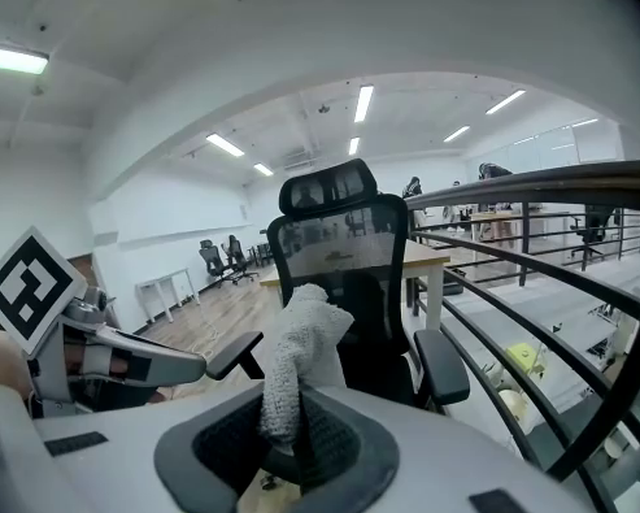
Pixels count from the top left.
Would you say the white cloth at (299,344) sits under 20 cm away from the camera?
Yep.
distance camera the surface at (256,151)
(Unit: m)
Its depth is about 4.902 m.
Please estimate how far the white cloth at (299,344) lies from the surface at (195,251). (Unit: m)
Close to 4.685 m.
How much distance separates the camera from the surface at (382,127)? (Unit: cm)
About 482.6 cm from the camera.
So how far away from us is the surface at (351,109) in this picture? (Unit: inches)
That's 154.7 in.
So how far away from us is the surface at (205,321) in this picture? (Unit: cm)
About 231.3 cm.
